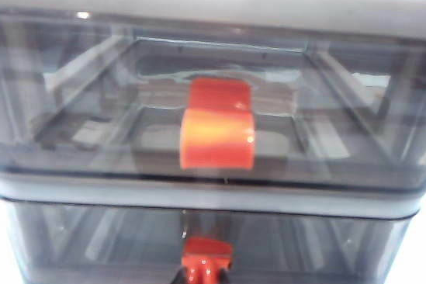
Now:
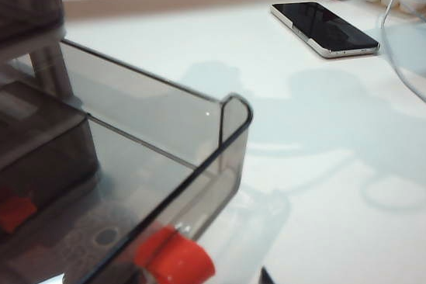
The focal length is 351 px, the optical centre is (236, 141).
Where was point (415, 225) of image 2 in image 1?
out of view
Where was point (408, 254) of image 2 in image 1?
out of view
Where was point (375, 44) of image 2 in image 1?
out of view
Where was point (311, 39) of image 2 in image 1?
out of view
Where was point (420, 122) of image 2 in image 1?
out of view
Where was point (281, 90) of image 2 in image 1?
out of view
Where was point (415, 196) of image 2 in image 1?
out of view
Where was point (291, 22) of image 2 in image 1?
out of view
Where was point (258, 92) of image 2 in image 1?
out of view
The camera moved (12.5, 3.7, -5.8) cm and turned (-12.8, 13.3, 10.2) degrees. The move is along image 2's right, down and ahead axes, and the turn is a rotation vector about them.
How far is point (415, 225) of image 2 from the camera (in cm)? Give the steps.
Same point in image 1: out of view, so can't triangulate
Depth by eye ≈ 21.6 cm
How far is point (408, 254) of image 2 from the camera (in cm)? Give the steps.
Same point in image 1: out of view, so can't triangulate
Depth by eye ≈ 20.0 cm
